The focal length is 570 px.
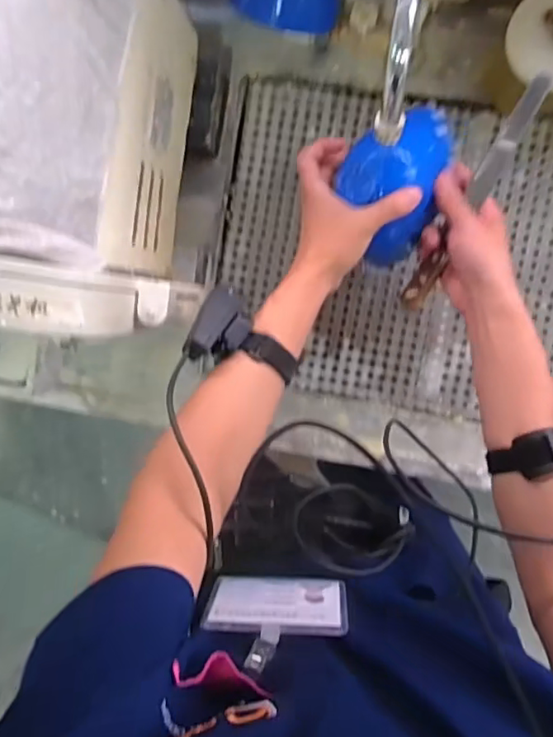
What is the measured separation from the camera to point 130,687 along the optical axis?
0.319 meters

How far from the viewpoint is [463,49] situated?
2.330ft

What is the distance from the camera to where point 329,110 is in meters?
0.743

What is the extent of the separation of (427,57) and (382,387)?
1.379ft

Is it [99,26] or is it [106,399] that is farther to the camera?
[106,399]

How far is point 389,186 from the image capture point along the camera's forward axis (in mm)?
532

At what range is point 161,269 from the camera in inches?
25.73

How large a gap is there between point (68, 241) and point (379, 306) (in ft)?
1.358

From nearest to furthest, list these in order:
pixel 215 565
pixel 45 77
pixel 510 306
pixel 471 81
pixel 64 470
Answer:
pixel 45 77 < pixel 510 306 < pixel 215 565 < pixel 471 81 < pixel 64 470

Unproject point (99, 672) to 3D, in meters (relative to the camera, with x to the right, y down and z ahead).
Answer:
(-0.099, 0.169, 0.320)

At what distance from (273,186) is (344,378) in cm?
27.1

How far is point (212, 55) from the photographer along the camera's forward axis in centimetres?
67.0

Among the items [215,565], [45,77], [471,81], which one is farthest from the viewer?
[471,81]

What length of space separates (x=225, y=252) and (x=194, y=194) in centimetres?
8.4

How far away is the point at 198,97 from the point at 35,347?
0.347 m

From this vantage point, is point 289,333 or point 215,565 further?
point 215,565

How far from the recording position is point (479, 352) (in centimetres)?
51.8

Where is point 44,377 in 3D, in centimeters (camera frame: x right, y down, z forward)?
(-26.2, 1.1, 65.1)

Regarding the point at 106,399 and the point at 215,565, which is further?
the point at 106,399

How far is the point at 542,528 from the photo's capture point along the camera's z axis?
444 millimetres

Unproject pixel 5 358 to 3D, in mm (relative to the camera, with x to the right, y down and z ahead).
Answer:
(-302, -11, 640)

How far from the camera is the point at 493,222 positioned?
0.549 metres

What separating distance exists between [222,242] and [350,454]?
33.2 centimetres
